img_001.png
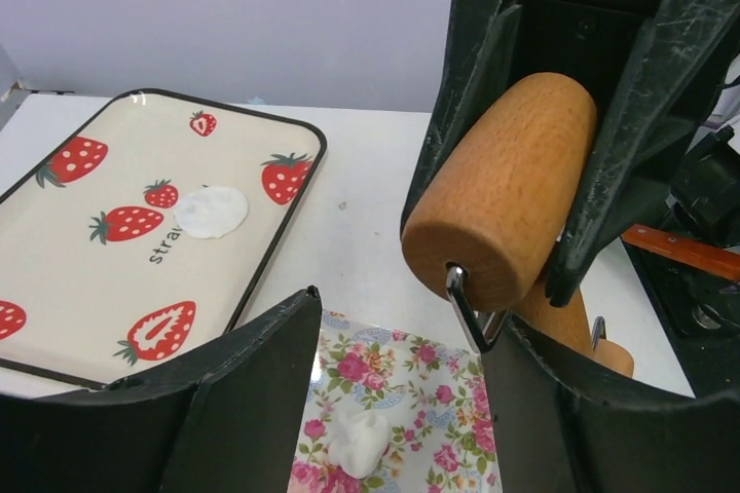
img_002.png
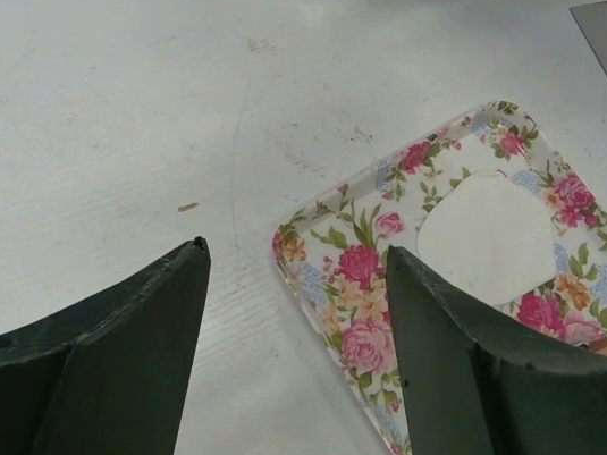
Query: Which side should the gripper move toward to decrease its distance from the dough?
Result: right
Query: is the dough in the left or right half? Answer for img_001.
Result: left
